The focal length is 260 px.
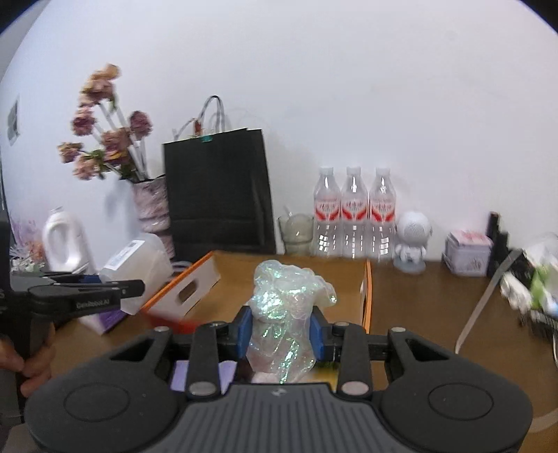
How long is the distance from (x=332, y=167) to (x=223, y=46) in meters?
0.440

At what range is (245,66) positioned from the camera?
1.723ft

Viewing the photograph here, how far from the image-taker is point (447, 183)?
19.86 inches

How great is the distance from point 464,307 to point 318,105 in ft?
1.743

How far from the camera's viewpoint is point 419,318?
1.282 feet

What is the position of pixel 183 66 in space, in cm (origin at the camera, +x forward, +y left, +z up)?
(56.0, 27.4, 52.4)

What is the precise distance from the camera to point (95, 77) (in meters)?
0.333

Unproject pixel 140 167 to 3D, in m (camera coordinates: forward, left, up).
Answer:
(0.625, 0.394, 0.235)

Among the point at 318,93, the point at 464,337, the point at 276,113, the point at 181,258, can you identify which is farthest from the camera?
the point at 181,258

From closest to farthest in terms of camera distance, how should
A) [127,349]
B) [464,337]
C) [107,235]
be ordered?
1. [127,349]
2. [464,337]
3. [107,235]

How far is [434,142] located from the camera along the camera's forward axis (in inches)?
18.81

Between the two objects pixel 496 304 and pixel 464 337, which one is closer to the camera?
pixel 464 337

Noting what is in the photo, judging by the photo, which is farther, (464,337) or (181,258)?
(181,258)

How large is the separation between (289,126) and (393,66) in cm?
29.3

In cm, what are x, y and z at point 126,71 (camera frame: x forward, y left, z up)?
(60.1, 52.4, 61.0)

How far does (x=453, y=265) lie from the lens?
50.6 centimetres

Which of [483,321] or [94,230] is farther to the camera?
[94,230]

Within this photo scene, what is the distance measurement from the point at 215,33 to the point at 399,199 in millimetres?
656

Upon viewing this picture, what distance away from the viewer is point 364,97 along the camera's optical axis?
487 millimetres

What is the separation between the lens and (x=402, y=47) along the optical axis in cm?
40.3

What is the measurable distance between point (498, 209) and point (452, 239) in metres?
0.167

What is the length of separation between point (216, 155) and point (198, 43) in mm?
372

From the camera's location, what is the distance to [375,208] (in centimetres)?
53.7
